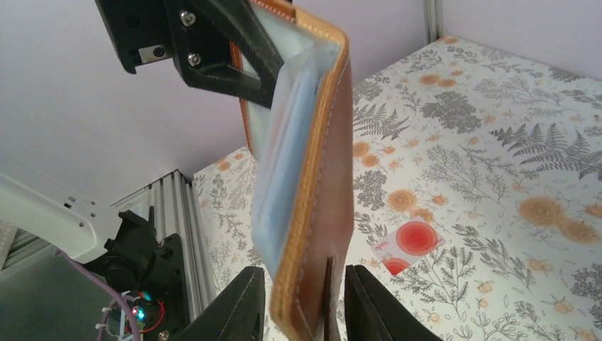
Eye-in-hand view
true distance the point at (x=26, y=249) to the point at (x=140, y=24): 848mm
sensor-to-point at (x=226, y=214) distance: 575mm
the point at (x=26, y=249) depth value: 719mm
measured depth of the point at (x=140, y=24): 151mm
